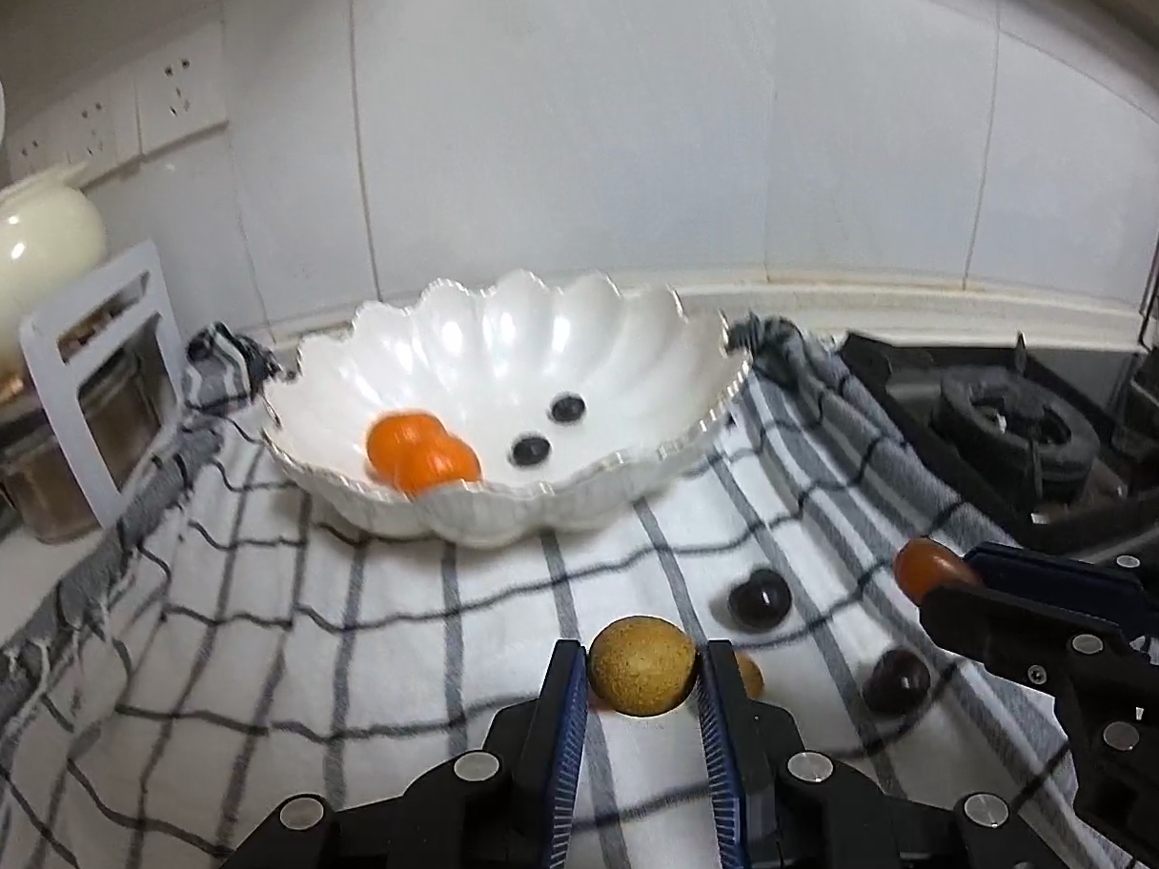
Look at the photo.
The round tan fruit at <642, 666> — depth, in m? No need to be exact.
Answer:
Approximately 0.11 metres.
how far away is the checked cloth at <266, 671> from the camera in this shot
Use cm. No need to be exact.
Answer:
Approximately 22 centimetres.
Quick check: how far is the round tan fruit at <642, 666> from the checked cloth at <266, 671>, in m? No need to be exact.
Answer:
Approximately 0.21 metres.
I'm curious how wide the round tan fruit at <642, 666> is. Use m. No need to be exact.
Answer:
Approximately 0.02 metres.
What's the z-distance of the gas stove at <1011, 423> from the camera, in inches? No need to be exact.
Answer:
Approximately 12 inches.
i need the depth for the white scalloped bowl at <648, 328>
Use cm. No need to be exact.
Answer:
Approximately 40 centimetres.
